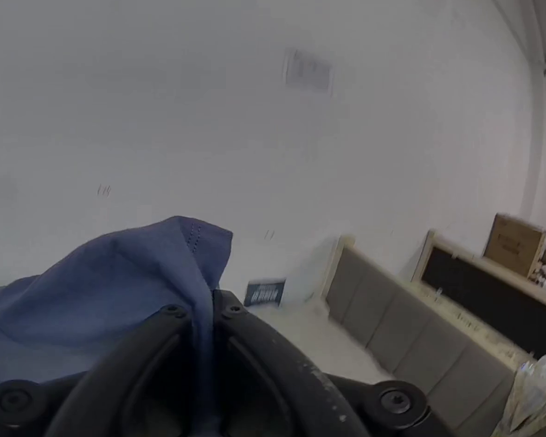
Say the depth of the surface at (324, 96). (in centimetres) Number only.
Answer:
92.5
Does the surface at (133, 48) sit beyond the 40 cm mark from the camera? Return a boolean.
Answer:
true
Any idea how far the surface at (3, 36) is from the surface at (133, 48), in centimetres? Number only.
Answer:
48.3
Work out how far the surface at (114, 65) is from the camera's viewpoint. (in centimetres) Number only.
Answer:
58.7
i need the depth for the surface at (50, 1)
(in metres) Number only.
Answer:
0.401
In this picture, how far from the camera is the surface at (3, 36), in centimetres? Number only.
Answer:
36.2
